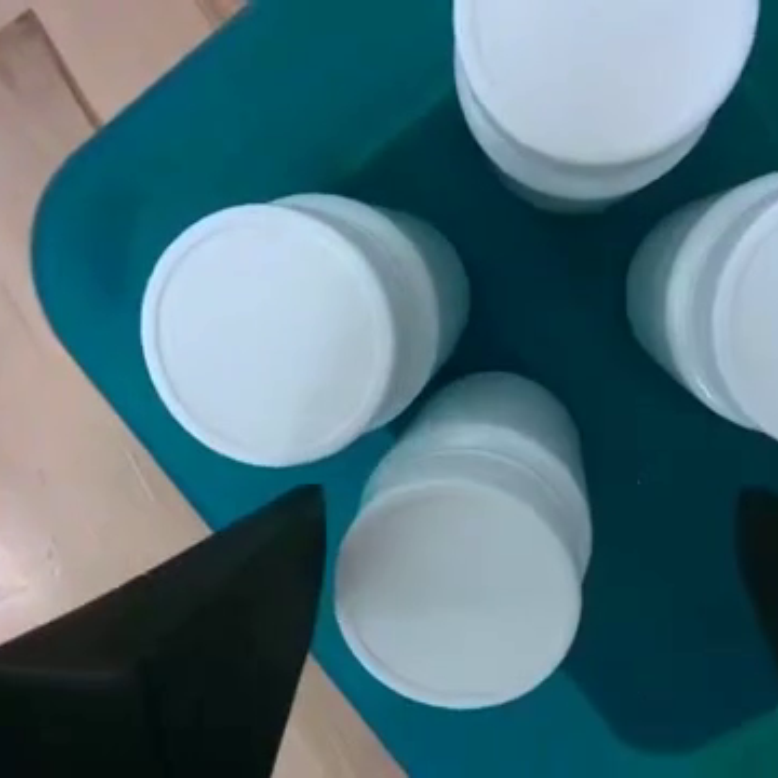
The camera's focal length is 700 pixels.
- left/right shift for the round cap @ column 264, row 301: Left 3.7 cm
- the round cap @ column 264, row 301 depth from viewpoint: 9.2 cm
